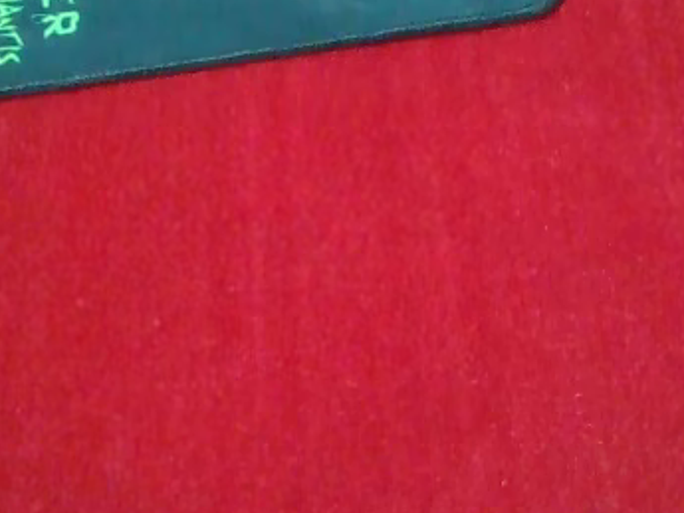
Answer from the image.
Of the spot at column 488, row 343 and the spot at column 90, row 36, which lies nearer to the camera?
the spot at column 488, row 343
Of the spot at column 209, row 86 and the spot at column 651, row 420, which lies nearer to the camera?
the spot at column 651, row 420
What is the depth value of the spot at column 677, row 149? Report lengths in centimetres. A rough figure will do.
~41 centimeters
